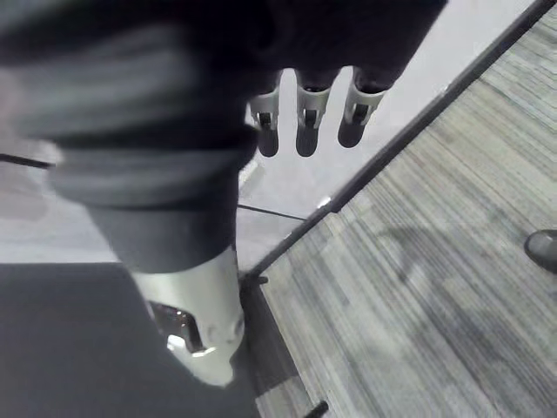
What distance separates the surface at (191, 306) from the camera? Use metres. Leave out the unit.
0.061
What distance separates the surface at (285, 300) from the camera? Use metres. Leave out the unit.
0.811
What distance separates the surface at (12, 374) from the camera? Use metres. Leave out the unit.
0.316
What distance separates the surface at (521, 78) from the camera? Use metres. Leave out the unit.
0.527
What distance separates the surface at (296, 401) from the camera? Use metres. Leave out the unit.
0.717
